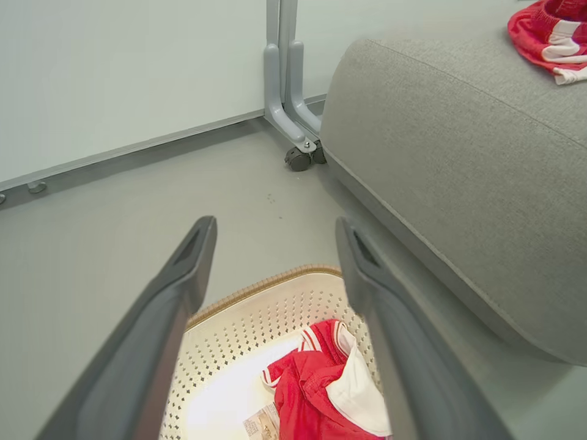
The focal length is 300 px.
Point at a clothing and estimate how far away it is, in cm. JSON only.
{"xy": [330, 407], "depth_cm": 34.3}
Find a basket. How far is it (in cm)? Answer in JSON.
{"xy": [243, 332], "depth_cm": 40.5}
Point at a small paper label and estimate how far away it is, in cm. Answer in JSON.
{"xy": [262, 423], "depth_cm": 39.1}
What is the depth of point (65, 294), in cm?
51.7
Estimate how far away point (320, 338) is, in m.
0.444
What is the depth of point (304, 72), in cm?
78.7
